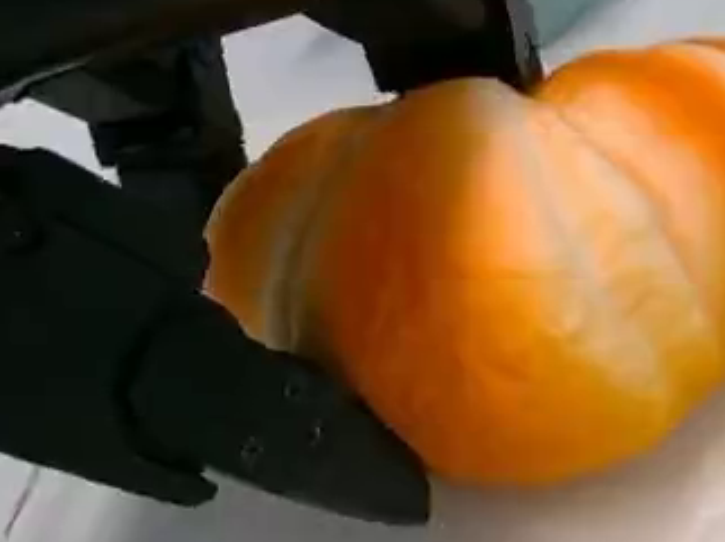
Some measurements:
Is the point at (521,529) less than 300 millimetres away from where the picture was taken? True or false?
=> True.
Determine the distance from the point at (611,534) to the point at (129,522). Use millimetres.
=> 89
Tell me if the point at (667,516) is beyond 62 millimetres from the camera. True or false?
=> True.
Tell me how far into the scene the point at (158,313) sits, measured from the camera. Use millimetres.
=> 96
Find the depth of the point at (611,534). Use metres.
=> 0.130
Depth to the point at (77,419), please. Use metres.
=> 0.090
